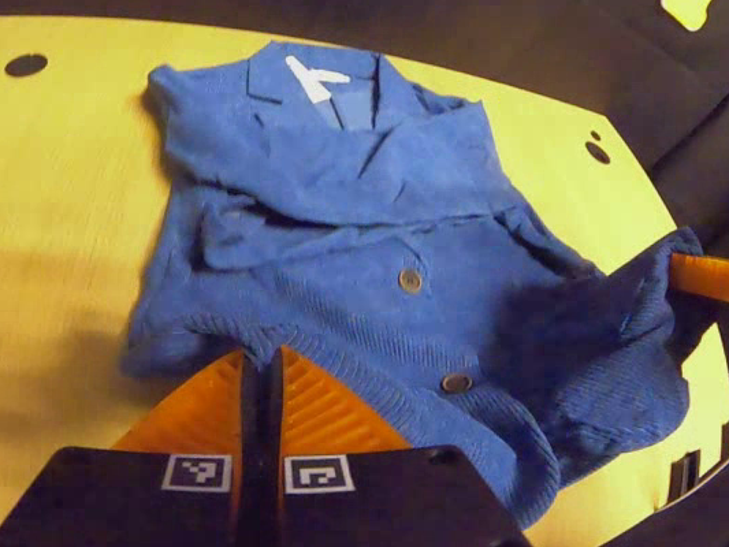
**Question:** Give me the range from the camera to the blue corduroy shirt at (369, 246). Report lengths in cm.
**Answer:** The depth is 36.3 cm.

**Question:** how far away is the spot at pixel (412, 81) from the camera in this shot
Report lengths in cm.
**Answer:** Around 56.2 cm.

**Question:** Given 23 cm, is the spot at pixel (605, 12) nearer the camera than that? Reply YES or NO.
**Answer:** NO

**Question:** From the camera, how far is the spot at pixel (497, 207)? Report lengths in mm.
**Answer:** About 444 mm.

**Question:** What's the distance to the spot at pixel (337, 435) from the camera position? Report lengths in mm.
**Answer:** Estimated at 101 mm.

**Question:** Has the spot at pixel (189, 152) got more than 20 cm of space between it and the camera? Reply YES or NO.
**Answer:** YES

